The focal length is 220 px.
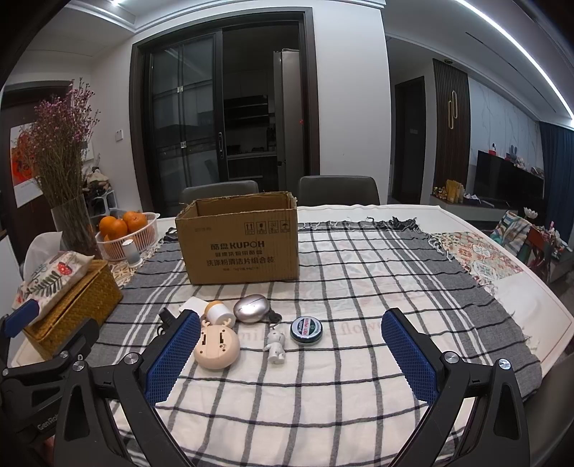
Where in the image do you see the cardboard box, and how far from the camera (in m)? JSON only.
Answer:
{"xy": [240, 244], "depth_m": 0.402}

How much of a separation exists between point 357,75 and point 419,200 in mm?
2198

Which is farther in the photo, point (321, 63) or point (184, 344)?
point (321, 63)

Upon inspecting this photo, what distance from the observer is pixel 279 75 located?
1.441m

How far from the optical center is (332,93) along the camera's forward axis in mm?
1332

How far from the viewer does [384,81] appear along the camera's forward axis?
1265 mm

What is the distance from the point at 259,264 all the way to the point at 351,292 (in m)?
0.185

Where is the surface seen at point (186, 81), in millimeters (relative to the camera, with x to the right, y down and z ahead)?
(-849, -1359, 1288)

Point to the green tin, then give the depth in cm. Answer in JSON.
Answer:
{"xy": [306, 331], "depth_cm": 31.2}

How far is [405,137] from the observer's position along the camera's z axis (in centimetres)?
282.1

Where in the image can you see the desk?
[520, 305]

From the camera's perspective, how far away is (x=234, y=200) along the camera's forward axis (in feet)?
1.660

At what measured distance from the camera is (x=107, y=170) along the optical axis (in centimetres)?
144.8

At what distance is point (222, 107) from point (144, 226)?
1318 millimetres

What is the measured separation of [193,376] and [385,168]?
1833mm

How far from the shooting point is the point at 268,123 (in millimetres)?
3374

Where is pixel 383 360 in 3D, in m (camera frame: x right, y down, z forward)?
(0.135, 0.163, 0.270)

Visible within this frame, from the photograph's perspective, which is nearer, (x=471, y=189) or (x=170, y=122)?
(x=170, y=122)

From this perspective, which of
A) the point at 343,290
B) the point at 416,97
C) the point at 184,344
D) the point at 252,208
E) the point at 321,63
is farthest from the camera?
the point at 416,97

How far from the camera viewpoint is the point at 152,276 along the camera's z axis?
47.4 cm
